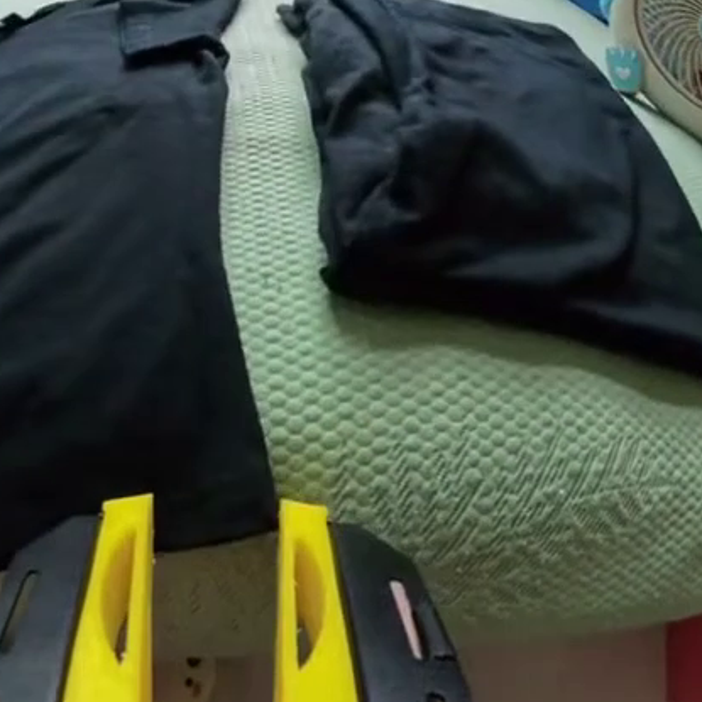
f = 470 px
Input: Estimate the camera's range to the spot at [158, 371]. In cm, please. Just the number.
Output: 18.1
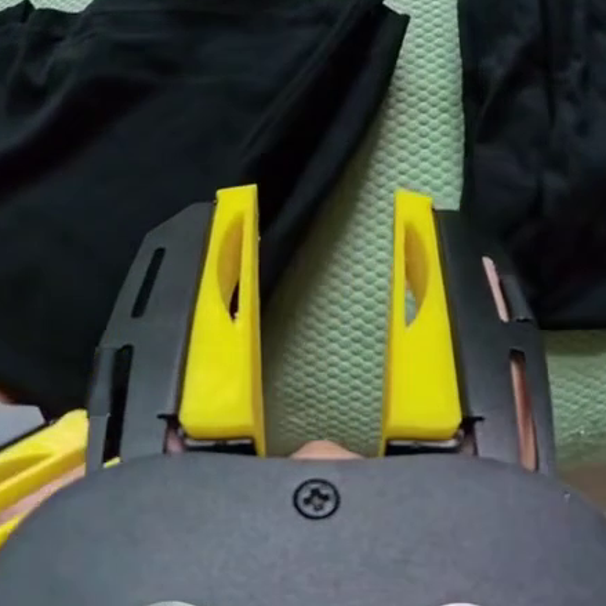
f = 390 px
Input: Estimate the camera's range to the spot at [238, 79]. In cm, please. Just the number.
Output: 21.0
